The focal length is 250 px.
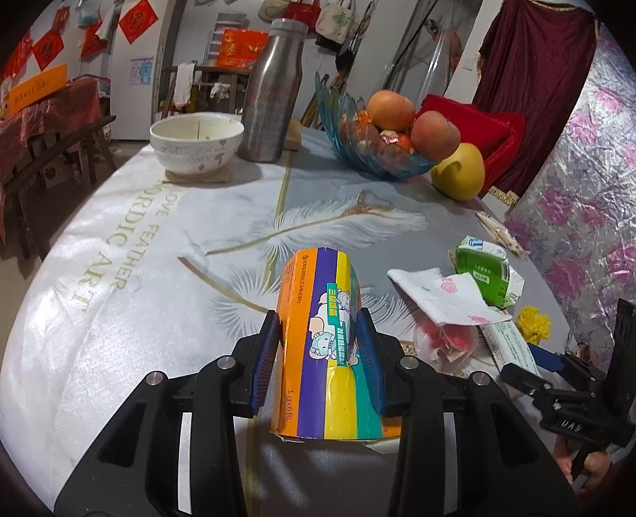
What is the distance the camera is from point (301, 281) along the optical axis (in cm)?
13.0

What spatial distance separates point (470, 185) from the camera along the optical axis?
1.370ft

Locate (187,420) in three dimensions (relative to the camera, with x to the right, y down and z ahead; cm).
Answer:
(-7.0, 8.9, 9.5)

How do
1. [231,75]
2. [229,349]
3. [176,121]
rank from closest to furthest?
[229,349], [176,121], [231,75]

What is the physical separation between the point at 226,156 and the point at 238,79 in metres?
1.72

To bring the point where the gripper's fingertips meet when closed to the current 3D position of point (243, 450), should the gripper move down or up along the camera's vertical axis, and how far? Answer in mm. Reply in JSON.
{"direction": "down", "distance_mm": 68}

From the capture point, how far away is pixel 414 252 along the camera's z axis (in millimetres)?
266

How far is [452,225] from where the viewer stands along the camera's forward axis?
36.3 cm

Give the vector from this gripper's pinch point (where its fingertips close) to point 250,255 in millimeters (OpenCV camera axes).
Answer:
(-55, -35, 62)

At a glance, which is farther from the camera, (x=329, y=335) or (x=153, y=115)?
(x=153, y=115)

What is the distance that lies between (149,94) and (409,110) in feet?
7.16

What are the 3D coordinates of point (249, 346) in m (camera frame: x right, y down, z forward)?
(-0.027, 0.036, 0.089)

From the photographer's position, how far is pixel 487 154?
678 millimetres

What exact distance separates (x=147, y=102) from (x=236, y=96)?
2.829ft

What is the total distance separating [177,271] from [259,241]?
0.249 ft

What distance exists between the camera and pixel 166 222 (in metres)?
0.19

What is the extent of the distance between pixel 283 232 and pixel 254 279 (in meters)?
0.06

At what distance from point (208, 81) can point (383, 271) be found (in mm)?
1961

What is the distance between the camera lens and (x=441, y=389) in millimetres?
66

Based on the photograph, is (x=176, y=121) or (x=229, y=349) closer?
(x=229, y=349)

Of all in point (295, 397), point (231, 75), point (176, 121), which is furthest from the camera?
point (231, 75)

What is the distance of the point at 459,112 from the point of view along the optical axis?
767 mm

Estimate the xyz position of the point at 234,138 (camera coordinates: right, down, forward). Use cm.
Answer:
(-9.1, -12.5, 23.2)

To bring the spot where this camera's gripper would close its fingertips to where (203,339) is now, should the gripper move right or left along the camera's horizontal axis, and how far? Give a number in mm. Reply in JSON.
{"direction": "left", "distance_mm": 71}

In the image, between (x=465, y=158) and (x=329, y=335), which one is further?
(x=465, y=158)

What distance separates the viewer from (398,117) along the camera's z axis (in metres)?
0.34

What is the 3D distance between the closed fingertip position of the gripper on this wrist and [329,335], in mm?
28
